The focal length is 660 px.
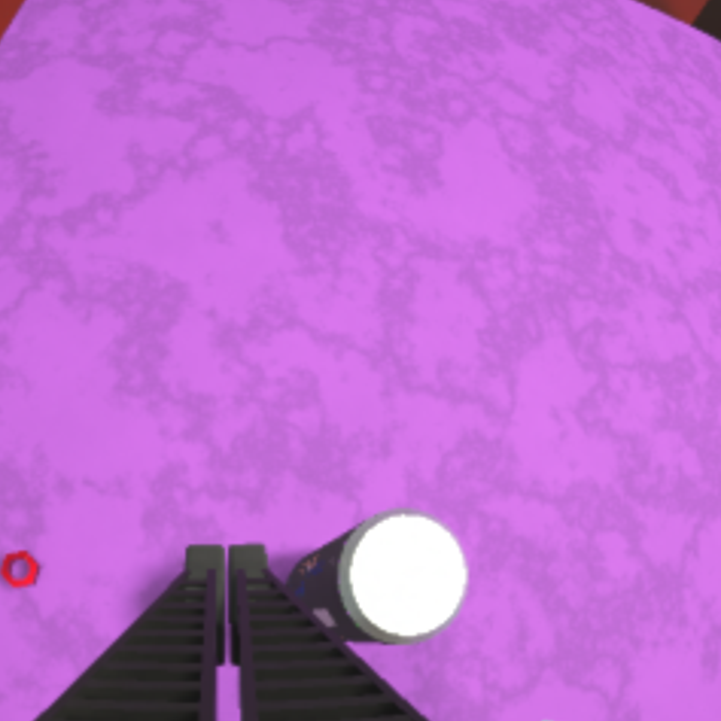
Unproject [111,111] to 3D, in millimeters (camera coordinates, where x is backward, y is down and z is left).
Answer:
(-453, -192, 183)

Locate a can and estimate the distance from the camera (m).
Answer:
(384, 579), 0.237 m

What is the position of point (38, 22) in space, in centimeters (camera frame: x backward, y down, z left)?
(-47.6, -30.1, 26.8)

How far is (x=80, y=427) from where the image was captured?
14.05 inches

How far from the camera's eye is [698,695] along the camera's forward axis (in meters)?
0.393

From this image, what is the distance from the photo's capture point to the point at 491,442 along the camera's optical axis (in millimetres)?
423

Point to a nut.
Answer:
(7, 570)

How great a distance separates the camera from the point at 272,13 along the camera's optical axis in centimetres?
54.0

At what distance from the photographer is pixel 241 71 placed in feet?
1.640

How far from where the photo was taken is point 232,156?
1.512ft

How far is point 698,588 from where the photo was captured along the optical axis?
424 mm

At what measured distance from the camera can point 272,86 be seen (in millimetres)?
500
